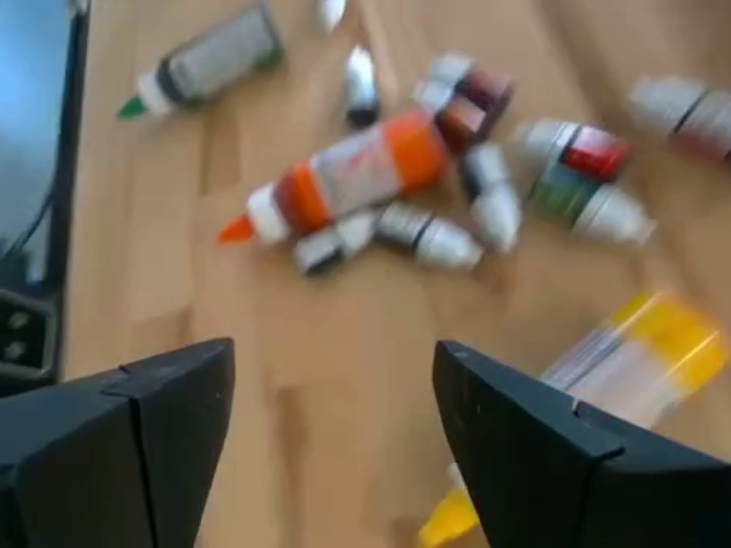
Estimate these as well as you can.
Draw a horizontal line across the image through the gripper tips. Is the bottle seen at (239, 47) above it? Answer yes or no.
yes
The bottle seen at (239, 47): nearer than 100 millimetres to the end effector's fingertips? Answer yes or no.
no
